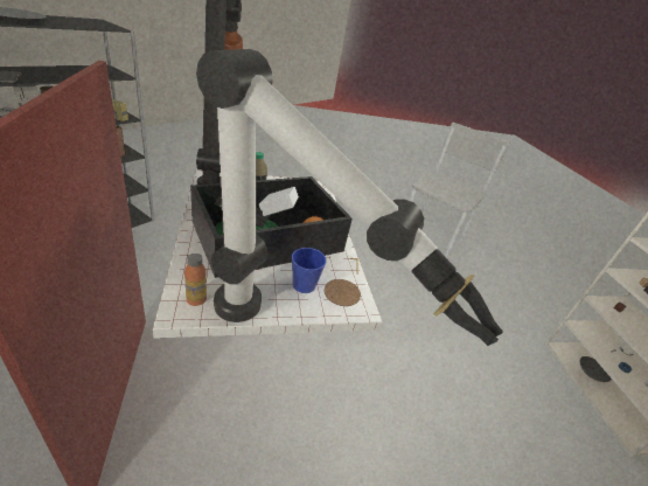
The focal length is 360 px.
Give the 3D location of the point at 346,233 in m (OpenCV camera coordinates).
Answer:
(0.064, -0.029, 1.031)

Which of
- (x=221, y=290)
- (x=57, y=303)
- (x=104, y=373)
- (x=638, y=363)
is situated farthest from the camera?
(x=638, y=363)

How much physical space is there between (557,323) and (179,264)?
2330 millimetres

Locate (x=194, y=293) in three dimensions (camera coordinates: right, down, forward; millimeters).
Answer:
(-282, 110, 797)

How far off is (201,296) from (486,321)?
1.918 feet

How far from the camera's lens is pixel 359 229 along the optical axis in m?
2.746

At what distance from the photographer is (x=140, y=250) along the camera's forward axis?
215.6cm

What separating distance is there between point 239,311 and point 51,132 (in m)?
0.576

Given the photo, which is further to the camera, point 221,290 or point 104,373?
point 104,373

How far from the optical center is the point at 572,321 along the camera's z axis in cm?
195.9

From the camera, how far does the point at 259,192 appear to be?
110.8 centimetres

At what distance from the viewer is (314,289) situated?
0.918m

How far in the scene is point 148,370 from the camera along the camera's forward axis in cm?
156.8

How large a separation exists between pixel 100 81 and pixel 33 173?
46.3 cm

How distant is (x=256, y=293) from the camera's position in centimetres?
83.1

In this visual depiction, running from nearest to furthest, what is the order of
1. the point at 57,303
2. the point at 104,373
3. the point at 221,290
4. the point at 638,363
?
the point at 221,290, the point at 57,303, the point at 104,373, the point at 638,363

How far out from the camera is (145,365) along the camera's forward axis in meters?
1.587

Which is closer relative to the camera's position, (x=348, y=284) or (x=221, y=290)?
(x=221, y=290)

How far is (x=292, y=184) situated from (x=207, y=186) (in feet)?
0.869

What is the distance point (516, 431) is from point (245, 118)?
69.92 inches

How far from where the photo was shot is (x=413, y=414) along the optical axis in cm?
159.9

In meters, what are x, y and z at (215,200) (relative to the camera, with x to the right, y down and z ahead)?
(-0.317, -0.126, 1.054)

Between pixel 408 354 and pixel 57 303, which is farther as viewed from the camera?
pixel 408 354
